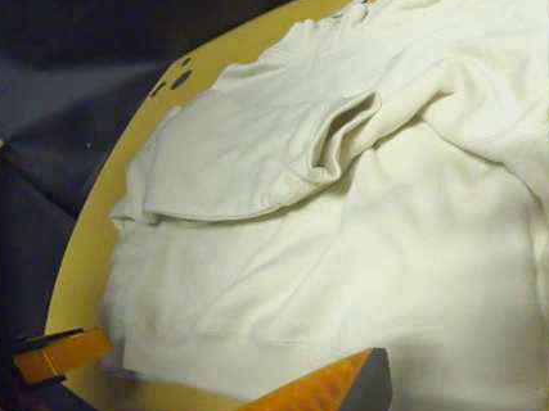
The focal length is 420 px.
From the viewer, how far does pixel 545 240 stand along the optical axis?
18.8 cm

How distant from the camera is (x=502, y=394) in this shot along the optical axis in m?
0.16

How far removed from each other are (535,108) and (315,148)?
16.2 centimetres

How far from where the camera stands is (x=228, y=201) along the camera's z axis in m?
0.40

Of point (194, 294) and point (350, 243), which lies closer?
point (350, 243)

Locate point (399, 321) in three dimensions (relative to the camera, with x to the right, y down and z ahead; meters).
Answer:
(0.067, 0.076, 0.223)

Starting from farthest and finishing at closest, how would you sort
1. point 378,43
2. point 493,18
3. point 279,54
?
point 279,54 > point 378,43 > point 493,18

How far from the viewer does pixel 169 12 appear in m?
0.79

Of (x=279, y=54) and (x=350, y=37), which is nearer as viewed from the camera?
(x=350, y=37)

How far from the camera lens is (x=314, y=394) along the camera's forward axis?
0.12 meters

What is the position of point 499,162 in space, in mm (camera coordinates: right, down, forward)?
(141, -31, 232)

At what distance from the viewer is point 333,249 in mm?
285

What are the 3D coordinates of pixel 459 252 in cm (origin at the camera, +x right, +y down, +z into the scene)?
(10.5, 3.2, 22.0)

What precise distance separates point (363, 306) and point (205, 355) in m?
0.15

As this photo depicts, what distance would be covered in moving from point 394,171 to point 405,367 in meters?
0.16

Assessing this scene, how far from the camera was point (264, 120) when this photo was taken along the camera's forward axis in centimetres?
46.5

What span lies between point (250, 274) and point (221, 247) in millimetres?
64

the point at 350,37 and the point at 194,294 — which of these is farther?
the point at 350,37

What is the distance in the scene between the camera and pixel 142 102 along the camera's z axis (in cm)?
99.8

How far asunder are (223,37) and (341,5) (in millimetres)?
364

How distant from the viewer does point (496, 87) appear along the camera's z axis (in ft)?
0.86

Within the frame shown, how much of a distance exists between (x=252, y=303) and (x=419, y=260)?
13.6 centimetres

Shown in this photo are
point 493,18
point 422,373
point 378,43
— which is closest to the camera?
point 422,373
